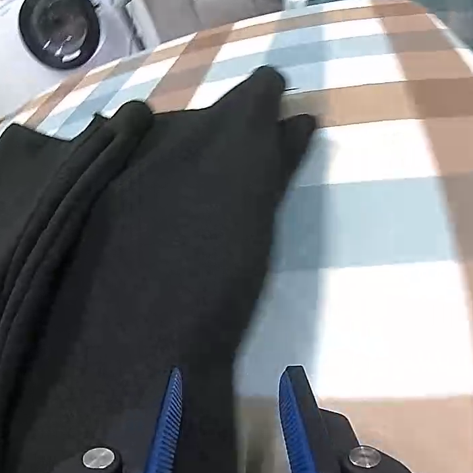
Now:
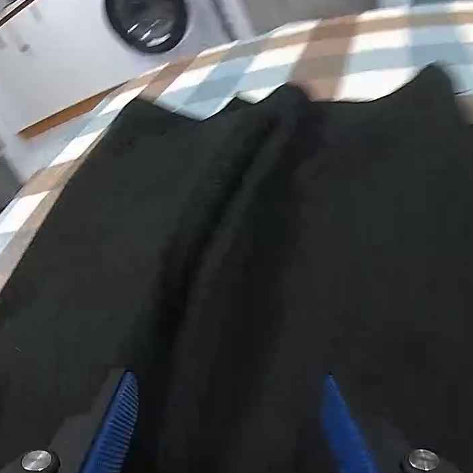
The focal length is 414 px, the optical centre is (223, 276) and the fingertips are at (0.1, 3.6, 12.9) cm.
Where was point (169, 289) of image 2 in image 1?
out of view
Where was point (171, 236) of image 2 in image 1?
[10, 248]
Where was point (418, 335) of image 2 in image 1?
[186, 327]
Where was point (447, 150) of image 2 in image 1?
[243, 150]
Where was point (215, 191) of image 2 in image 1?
[49, 212]
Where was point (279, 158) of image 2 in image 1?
[101, 171]
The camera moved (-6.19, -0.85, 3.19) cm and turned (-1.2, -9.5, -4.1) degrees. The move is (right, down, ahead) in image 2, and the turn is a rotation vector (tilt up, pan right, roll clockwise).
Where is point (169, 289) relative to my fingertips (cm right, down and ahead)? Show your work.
Match in image 1: out of view, so can't triangulate
Depth ≈ 21.0 cm
Right of the camera = (x − centre x) × depth / focal length = (169 − 223) × 21.0 / 414 = -2.7 cm
Down from the camera = (y − centre y) × depth / focal length = (289 − 276) × 21.0 / 414 = 0.7 cm
Offset = (right, down, depth) − fingertips = (-2.7, 0.7, 21.0) − (0.1, 3.6, 12.9) = (-2.8, -2.9, 8.1) cm
Would closing now pinch that exact spot? no
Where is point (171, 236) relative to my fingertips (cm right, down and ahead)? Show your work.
Match in image 1: (10, 248)
Lens distortion: too large to triangulate
Depth ≈ 23.6 cm
Right of the camera = (x − centre x) × depth / focal length = (171 − 223) × 23.6 / 414 = -3.0 cm
Down from the camera = (y − centre y) × depth / focal length = (236 − 276) × 23.6 / 414 = -2.3 cm
Offset = (right, down, depth) − fingertips = (-3.0, -2.3, 23.6) − (0.1, 3.6, 12.9) = (-3.1, -5.9, 10.7) cm
Would closing now pinch that exact spot? no
